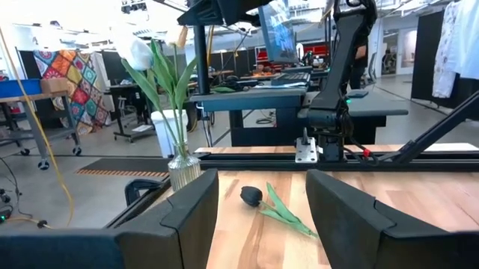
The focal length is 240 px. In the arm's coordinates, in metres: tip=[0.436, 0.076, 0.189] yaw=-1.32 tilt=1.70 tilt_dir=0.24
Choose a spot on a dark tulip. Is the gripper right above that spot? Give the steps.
Dark tulip: at (251, 196)
Where the gripper would land: below the picture
Offset right in the picture ≈ -0.009 m
Offset up in the picture ≈ 0.298 m
Picture right, in the arm's axes = (cos(yaw), sin(yaw)) = (cos(-1.32), sin(-1.32)) = (0.248, -0.969)
Picture up, in the arm's axes = (-sin(yaw), cos(yaw)) = (0.969, 0.248)
Move = offset right · picture right + offset up · picture up = -0.009 · (0.248, -0.969) + 0.298 · (0.969, 0.248) = (0.287, 0.083) m
New position = tip + move = (0.436, 0.076) + (0.287, 0.083) = (0.723, 0.159) m
Length of the move = √(0.287² + 0.083²) = 0.299 m
Lined up (within 0.02 m)? 0.299 ≥ 0.02, so no
